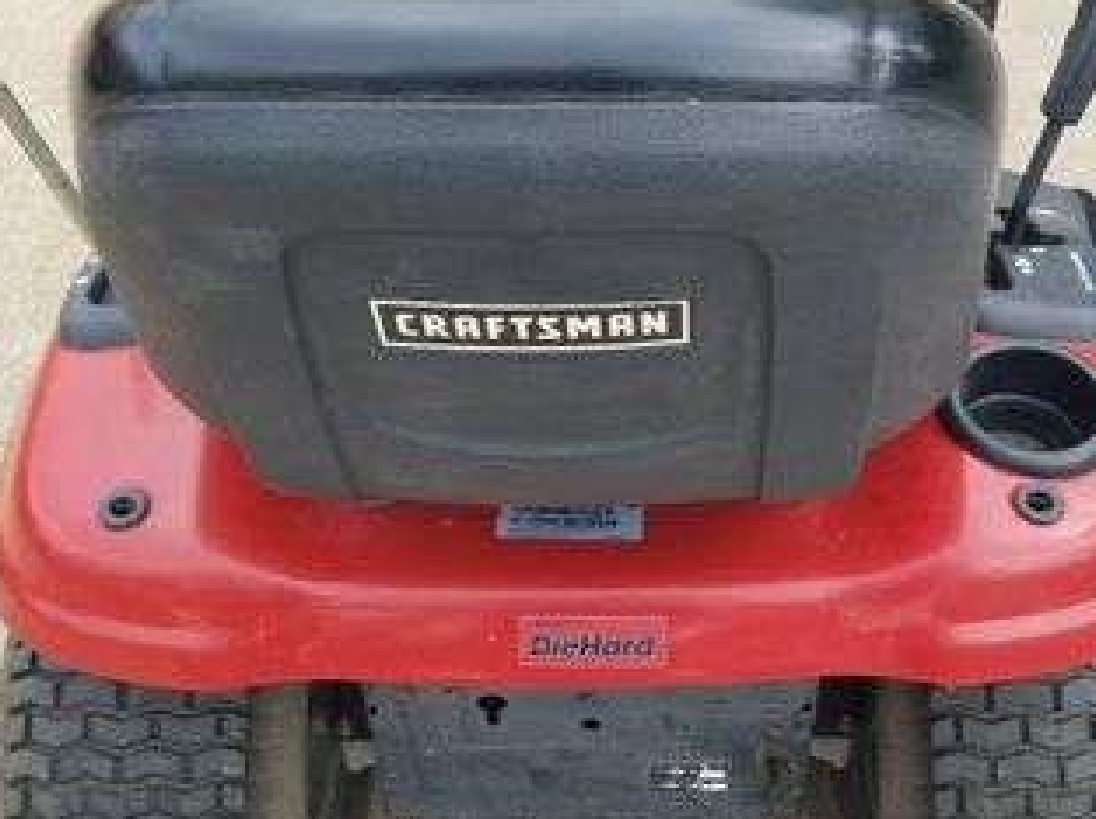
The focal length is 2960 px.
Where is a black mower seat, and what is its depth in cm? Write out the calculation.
Location: (548, 229)
Edges: (92, 215), (982, 243)
Apparent span = sqrt((982 - 92)^2 + (243 - 215)^2) = 890 px
Physical span: about 48.9 cm
Depth = focal length * physical span / apparent span = 2960 * 48.9 / 890 = 162.6 cm
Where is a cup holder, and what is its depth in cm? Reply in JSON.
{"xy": [1034, 411], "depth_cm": 205.6}
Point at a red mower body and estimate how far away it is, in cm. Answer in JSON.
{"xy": [562, 600], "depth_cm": 190.9}
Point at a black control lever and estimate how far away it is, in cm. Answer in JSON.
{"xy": [1076, 75], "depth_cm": 204.4}
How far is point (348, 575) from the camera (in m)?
1.909
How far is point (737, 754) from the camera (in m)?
2.161
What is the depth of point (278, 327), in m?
1.685
